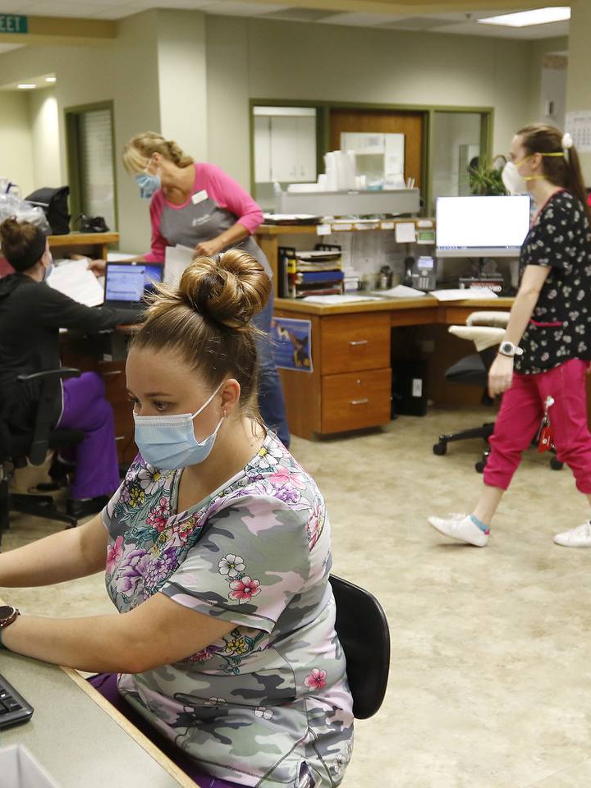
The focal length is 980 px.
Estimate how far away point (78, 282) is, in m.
4.434
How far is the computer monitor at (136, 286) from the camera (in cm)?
451.2
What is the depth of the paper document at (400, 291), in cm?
527.7
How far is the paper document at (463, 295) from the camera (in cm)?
516.4
